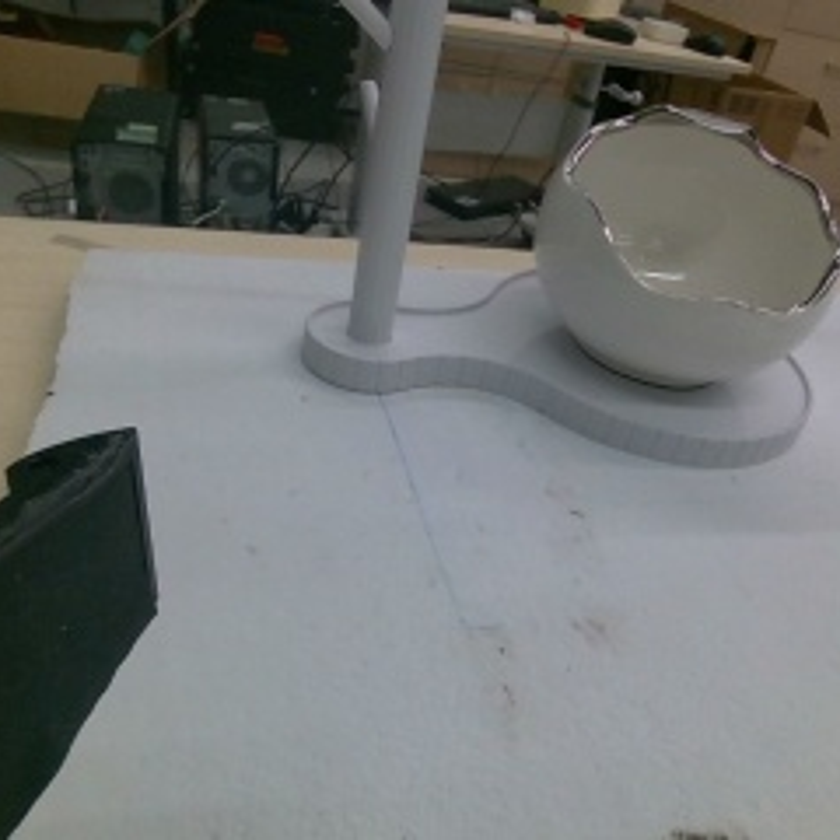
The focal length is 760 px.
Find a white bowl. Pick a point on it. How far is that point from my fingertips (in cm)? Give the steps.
Where the fingertips would meet: at (502, 470), depth ≈ 11.4 cm
White bowl: at (687, 239), depth ≈ 40.2 cm
Ahead = object depth - fingertip depth = 40.2 - 11.4 = 28.8 cm
Right of the fingertips ≈ 12.3 cm
Down from the fingertips ≈ -10.3 cm
Distance = √(ahead² + right² + down²) = √(28.8² + 12.3² + (-10.3)²) = 33.0 cm
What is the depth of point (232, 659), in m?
0.212
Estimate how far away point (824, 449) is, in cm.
36.3
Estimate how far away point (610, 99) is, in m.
1.892
